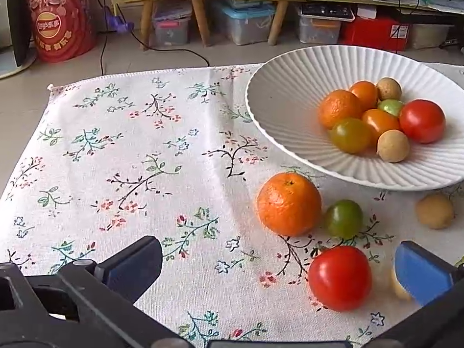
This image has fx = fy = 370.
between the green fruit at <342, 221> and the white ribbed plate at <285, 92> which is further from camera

The white ribbed plate.

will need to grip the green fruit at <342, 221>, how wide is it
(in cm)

Around 2.5 cm.

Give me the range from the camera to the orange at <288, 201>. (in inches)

Around 8.6 in.

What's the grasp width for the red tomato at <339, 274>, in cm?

Around 3.4 cm.

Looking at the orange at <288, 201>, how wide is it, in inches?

Around 1.6 in.

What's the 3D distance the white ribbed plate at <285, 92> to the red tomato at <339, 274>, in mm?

Around 182 mm.

